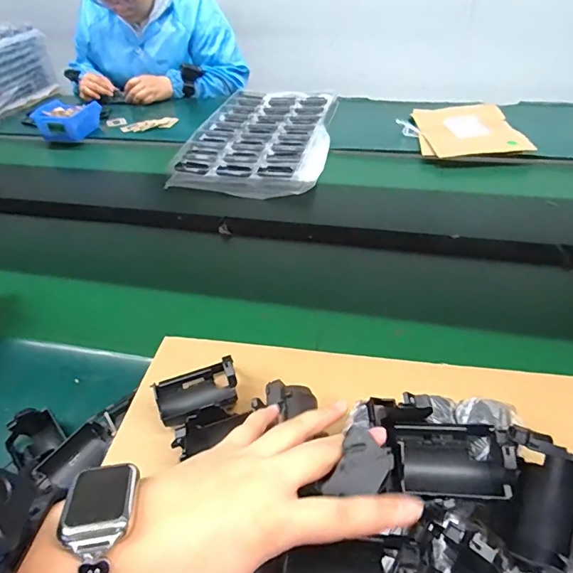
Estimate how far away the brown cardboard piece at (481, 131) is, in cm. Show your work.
Edge pixels: (421, 152), (533, 144)
True size ≈ 25.9 cm
Apparent size = √((533 − 421)² + (152 − 144)²) = 112 px
Focal length ≈ 450 px
Distance from the camera = focal length × true size / apparent size = 450 × 25.9 / 112 = 104.1 cm
